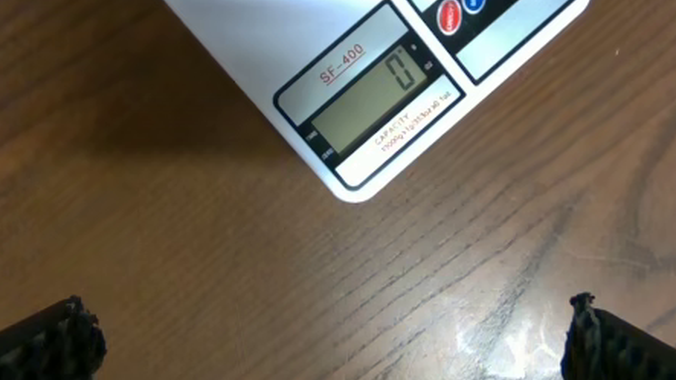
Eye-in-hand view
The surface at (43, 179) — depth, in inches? 9.1
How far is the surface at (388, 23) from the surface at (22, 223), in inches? 7.6
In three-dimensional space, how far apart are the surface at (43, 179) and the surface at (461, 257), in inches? 7.9
